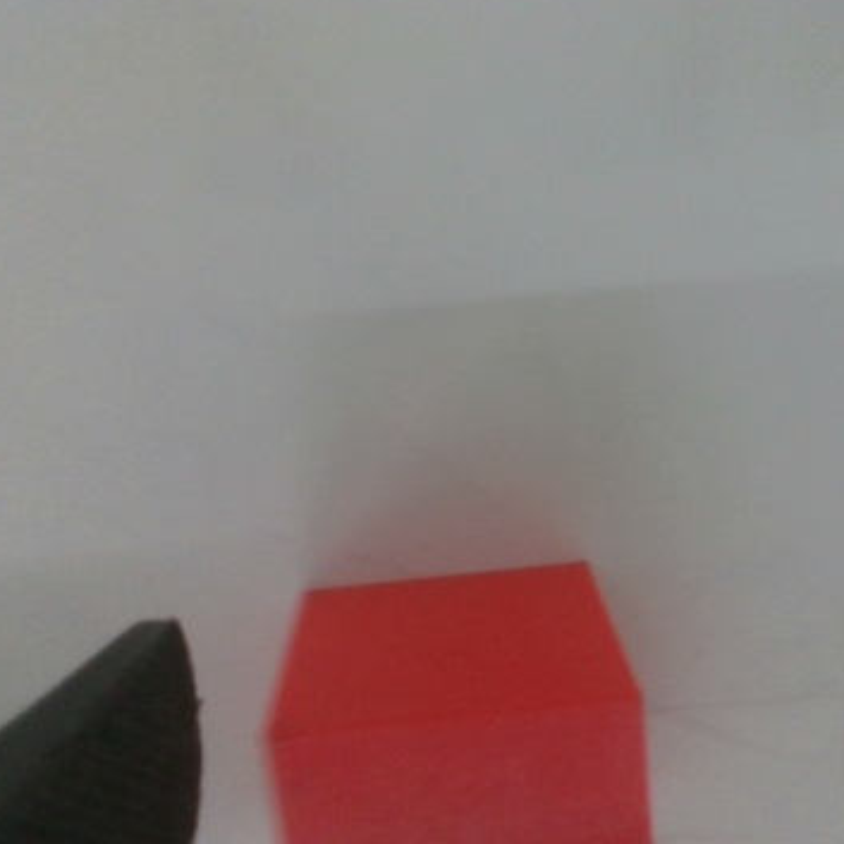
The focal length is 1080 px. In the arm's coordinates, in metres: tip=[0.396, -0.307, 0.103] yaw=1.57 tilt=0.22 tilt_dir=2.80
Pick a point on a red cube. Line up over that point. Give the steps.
Red cube: at (453, 735)
Going straight down, the gripper lands at: (505, 512)
Offset right in the image ≈ -0.011 m
Offset up in the image ≈ -0.017 m
Image right, in the arm's axes = (cos(yaw), sin(yaw)) = (cos(1.57), sin(1.57)) = (0.001, 1.000)
Image up, in the arm's axes = (-sin(yaw), cos(yaw)) = (-1.000, 0.001)
Move = offset right × image right + offset up × image up = -0.011 × (0.001, 1.000) + (-0.017) × (-1.000, 0.001) = (0.017, -0.011) m
Goal = tip + move = (0.396, -0.307) + (0.017, -0.011) = (0.413, -0.318) m
Length of the move = √(0.017² + (-0.011)²) = 0.02025 m
Lined up before moving (within 0.02 m)? 0.02025 ≥ 0.02, so no
